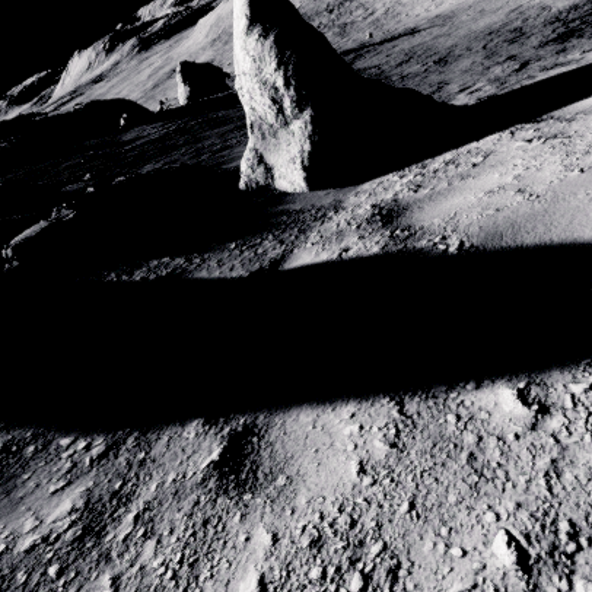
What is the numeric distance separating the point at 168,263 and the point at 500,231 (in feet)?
10.8

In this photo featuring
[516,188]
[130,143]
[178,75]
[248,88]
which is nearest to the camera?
[516,188]

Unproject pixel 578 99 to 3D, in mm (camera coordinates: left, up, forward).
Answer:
(-2887, 1955, 5149)

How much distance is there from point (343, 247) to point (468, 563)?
284cm

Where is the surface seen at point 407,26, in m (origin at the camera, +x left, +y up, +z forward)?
(-7.54, 17.84, 34.75)

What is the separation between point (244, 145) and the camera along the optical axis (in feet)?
37.7

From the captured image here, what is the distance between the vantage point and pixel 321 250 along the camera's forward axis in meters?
3.95

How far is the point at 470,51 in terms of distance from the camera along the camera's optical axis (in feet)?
56.3

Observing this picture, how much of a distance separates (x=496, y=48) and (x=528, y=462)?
1777cm

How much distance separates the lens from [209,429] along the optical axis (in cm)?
210

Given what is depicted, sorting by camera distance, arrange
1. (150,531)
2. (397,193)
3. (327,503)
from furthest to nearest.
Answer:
(397,193) → (150,531) → (327,503)

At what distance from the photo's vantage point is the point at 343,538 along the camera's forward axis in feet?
4.33

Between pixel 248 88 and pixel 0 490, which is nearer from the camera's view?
pixel 0 490

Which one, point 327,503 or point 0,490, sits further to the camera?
point 0,490

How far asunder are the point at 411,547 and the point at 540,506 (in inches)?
14.3

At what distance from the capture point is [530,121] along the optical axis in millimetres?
5162

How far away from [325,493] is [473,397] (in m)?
0.64

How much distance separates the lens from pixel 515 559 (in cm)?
109

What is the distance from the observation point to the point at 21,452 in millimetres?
2417

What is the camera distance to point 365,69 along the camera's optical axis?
21281mm

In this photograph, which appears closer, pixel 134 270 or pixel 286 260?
pixel 286 260

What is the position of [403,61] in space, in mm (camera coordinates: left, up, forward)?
(-4192, 8969, 19912)

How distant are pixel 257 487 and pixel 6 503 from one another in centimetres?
131
